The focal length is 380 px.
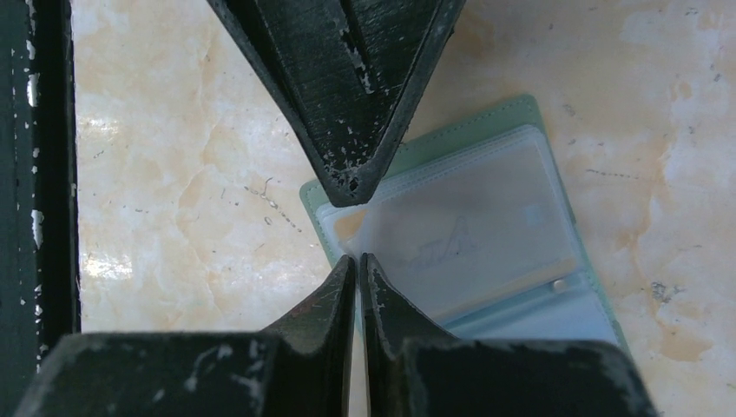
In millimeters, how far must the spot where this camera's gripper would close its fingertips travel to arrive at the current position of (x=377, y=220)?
20

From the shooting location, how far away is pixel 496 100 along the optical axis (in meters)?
0.157

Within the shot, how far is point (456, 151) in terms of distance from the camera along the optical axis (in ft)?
0.513

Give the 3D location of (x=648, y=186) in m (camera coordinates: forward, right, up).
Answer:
(0.155, 0.117, 0.010)

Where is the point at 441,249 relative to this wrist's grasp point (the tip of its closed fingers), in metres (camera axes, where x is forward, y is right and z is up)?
(0.008, 0.034, 0.004)

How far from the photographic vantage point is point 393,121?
0.093 metres

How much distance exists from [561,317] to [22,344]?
25.4 cm

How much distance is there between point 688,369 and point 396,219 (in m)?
0.143

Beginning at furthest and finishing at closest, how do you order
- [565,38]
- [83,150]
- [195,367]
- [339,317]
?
[83,150] → [565,38] → [339,317] → [195,367]

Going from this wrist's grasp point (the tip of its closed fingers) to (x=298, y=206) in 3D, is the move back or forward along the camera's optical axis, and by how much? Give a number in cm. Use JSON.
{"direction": "forward", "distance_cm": 1.9}

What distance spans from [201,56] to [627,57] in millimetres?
180

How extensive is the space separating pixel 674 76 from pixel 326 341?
174 millimetres

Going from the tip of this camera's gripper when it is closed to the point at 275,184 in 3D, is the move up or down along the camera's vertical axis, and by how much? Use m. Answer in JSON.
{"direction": "up", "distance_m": 0.032}

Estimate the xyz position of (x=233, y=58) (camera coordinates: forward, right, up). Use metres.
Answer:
(0.164, -0.059, 0.067)

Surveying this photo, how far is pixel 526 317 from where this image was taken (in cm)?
15.9

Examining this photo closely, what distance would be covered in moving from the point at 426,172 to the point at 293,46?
8.3 cm

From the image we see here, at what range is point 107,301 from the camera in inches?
7.07

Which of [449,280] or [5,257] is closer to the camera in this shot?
[449,280]

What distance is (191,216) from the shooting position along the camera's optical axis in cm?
17.2

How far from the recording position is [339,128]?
96mm

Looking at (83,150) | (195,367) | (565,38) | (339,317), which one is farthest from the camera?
(83,150)

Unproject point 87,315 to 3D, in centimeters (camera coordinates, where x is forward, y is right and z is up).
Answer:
(18.1, -13.7, -5.1)

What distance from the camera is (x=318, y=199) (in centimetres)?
16.6

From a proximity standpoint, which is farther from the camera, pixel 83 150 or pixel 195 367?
pixel 83 150

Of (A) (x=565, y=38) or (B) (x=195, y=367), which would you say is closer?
(B) (x=195, y=367)

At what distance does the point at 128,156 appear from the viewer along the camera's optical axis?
6.77 inches
